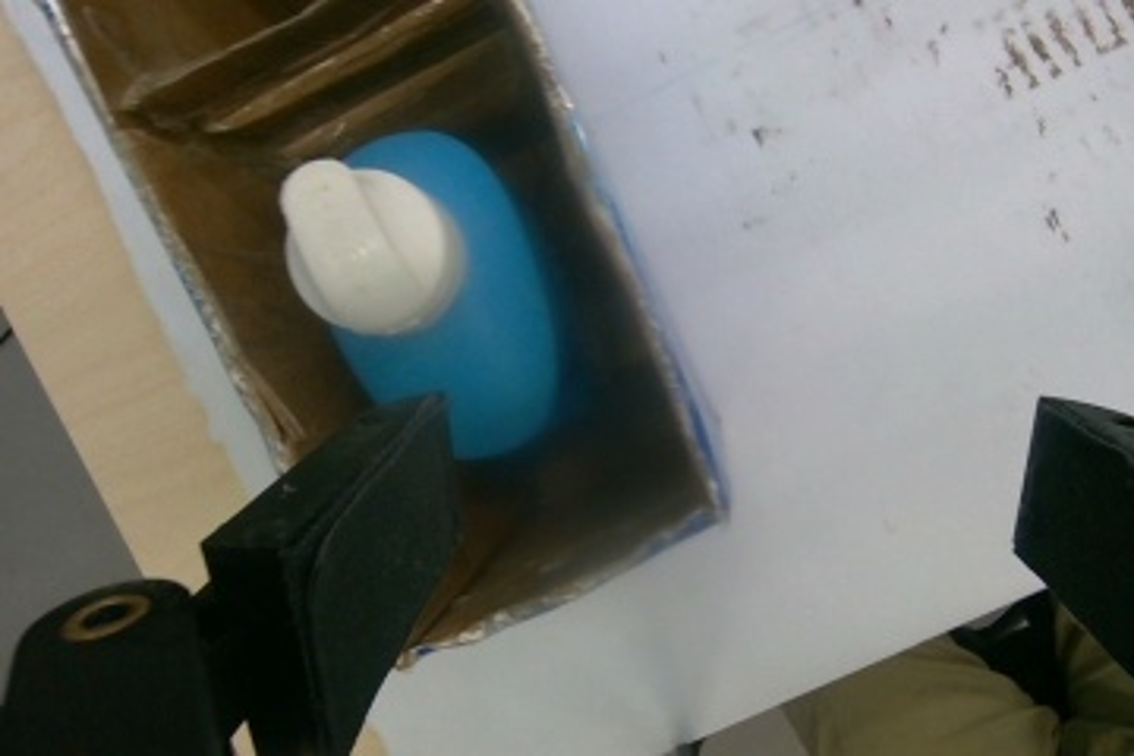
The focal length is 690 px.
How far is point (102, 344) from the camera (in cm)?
35.4
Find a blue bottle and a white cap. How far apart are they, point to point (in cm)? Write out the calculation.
Blue bottle: pixel (461, 335), depth ≈ 15.6 cm
White cap: pixel (370, 240), depth ≈ 12.9 cm
Offset across the image ≈ 1.9 cm
Depth offset = 15.6 - 12.9 = 2.7 cm
Distance = √(offset across the image² + depth offset²) = √(1.9² + 2.7²) = 3.3 cm
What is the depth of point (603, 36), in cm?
32.0
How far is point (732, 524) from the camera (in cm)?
33.4
